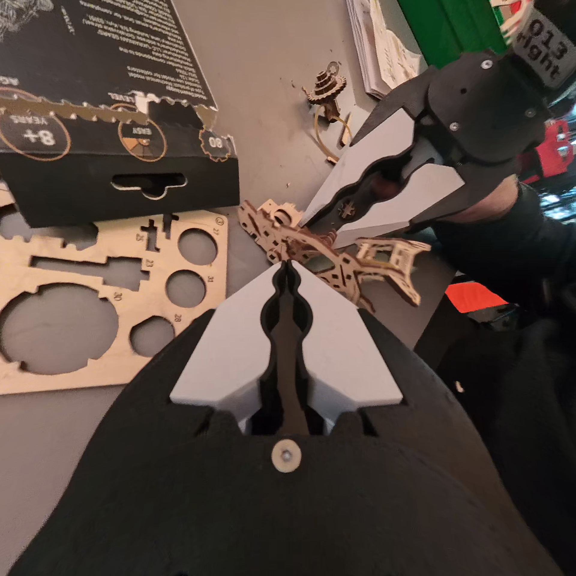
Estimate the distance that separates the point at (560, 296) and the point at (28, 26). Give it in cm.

Approximately 46.0 cm

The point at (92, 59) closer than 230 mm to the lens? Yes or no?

Yes

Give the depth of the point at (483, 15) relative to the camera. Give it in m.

Approximately 0.397 m

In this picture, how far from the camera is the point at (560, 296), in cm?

Approximately 27.8 cm

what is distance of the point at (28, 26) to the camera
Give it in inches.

Approximately 3.4 in

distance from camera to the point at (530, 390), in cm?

Approximately 20.1 cm

